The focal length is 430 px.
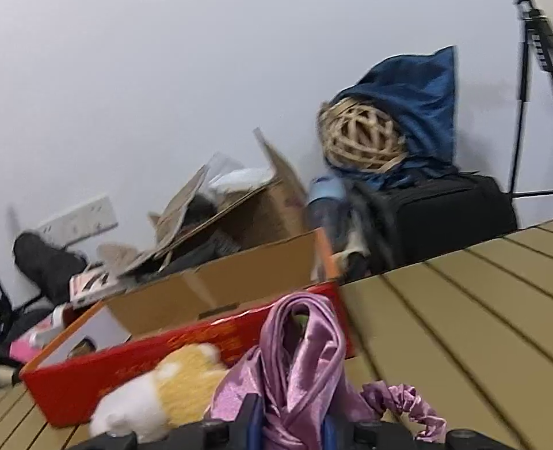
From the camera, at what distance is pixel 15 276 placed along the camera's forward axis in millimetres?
1140

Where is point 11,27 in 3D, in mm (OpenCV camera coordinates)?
(-803, -649, 1035)

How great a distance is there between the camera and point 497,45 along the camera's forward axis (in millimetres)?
1070

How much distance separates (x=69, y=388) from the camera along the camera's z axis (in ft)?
1.178

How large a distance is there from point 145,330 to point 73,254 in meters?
0.596

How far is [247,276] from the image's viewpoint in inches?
22.52

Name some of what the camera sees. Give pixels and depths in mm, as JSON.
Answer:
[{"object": "shiny pink cloth", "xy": [289, 377], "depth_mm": 124}]

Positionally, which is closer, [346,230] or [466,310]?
[466,310]

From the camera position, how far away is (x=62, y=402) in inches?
14.29

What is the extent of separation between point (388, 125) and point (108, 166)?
0.729m

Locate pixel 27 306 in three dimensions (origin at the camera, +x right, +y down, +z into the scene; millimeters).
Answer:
(-632, 180, 940)

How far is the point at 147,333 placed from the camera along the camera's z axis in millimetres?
590

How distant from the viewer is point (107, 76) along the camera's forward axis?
1.072m

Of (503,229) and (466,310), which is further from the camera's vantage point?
(503,229)

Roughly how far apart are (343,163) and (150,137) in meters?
0.512

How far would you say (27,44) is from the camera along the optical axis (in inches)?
41.19

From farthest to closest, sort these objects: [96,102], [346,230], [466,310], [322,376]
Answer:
[96,102] → [346,230] → [466,310] → [322,376]

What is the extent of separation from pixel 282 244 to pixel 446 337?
0.921 feet
